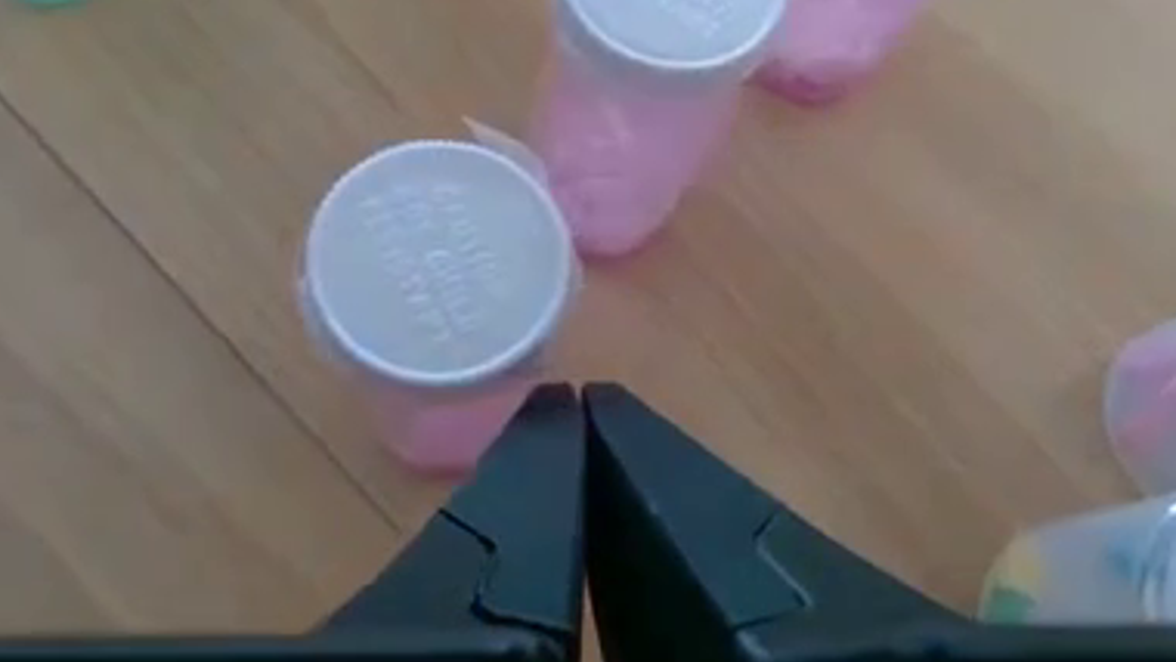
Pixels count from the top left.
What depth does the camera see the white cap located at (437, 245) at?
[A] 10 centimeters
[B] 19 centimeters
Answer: A
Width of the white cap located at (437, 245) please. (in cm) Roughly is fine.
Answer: 3 centimeters
